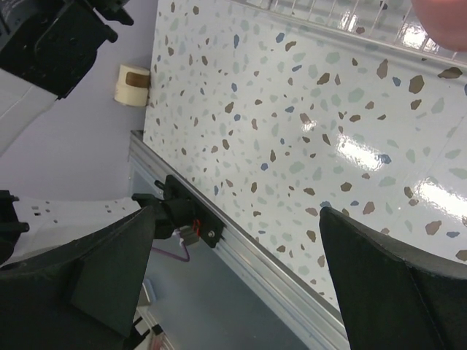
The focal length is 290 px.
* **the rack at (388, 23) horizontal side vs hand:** right
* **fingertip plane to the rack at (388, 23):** 25.4 cm
